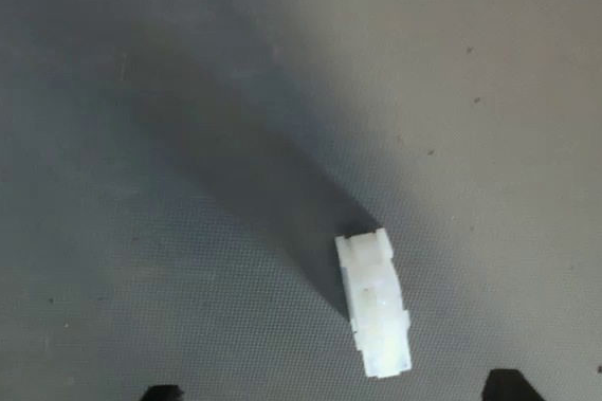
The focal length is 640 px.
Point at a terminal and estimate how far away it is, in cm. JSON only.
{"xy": [375, 303], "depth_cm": 12.7}
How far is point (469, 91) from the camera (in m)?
0.133
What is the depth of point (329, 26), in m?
0.128
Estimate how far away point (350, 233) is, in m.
0.146
